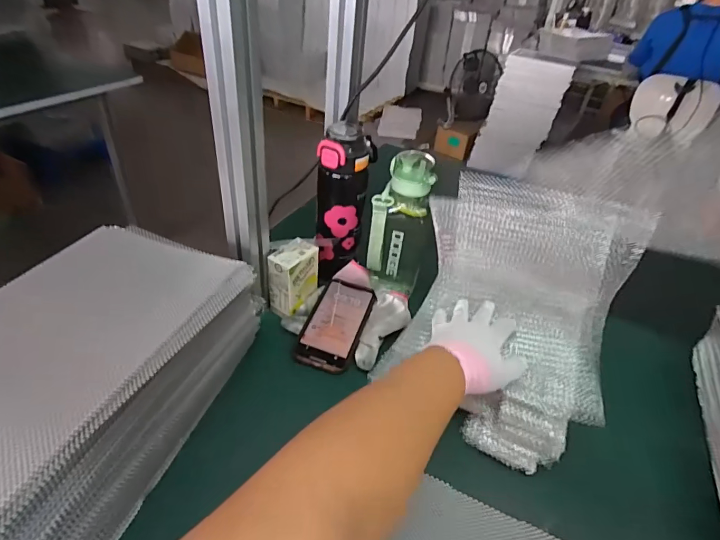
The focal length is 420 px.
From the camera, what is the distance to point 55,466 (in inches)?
12.31

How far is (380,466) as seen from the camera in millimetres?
300

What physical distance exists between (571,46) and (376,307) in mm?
2356

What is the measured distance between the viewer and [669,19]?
1.759m

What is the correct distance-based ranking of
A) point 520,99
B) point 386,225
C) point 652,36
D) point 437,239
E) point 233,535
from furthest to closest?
point 520,99 > point 652,36 > point 386,225 > point 437,239 > point 233,535

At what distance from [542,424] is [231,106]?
1.568ft

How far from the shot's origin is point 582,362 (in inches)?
19.75

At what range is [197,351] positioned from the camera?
17.61 inches

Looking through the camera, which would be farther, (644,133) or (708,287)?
(644,133)

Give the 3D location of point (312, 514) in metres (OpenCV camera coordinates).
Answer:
(-0.028, 0.142, 0.243)

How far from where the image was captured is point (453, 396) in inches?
15.62

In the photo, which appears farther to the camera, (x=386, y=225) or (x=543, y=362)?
(x=386, y=225)

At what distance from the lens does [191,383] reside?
45.3 centimetres

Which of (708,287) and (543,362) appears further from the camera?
(708,287)

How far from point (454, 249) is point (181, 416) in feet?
1.274

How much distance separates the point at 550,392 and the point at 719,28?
204.3 centimetres

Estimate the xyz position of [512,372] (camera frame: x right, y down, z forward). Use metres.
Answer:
(0.168, 0.113, 0.460)

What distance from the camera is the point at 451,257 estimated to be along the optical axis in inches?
22.68

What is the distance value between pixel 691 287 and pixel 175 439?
749mm

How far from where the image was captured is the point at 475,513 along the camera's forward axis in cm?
44.3

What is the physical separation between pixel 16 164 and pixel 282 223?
79.47 inches

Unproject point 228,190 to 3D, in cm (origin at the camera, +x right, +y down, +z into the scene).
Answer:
(-16.1, -9.8, 51.1)

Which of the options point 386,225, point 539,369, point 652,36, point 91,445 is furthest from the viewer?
point 652,36
